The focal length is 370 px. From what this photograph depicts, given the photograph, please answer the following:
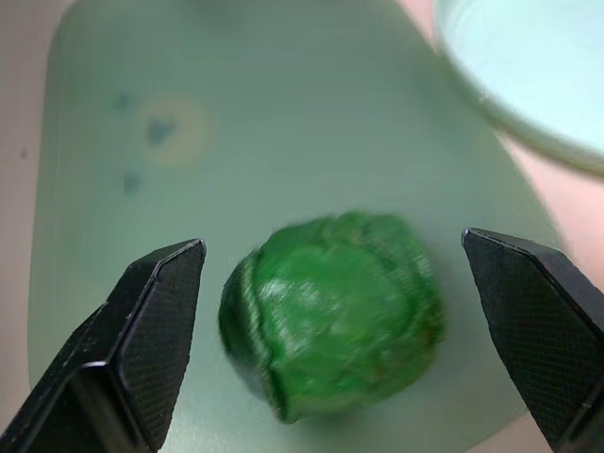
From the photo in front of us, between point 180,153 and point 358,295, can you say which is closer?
point 358,295

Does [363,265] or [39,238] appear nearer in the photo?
[363,265]

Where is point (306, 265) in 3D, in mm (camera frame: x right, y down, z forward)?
(3, 11, 102)

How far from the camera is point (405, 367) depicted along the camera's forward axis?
0.313ft

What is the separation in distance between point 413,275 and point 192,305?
0.059 m

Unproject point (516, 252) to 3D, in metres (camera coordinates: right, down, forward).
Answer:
(0.046, 0.006, 0.078)

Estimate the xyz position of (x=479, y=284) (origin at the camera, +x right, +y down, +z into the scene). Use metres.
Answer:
(0.048, 0.016, 0.096)

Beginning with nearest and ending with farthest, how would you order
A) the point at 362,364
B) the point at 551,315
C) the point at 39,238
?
the point at 551,315 → the point at 362,364 → the point at 39,238

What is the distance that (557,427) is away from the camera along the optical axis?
0.067 meters

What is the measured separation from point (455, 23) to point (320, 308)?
0.201 meters

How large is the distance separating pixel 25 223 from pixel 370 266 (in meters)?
0.171

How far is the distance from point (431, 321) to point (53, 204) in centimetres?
18.0

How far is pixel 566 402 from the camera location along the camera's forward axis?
6.4cm

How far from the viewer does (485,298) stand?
9.3 cm

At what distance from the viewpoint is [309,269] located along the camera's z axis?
0.101 meters

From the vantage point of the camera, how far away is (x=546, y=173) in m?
0.170

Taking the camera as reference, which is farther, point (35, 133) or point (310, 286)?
point (35, 133)

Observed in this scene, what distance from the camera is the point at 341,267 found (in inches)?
3.98

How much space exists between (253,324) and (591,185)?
0.166 metres

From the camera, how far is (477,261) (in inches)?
3.83

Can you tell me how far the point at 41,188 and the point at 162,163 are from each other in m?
0.064

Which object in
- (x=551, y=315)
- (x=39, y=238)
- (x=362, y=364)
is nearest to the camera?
(x=551, y=315)

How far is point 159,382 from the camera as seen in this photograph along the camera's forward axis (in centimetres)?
7.0
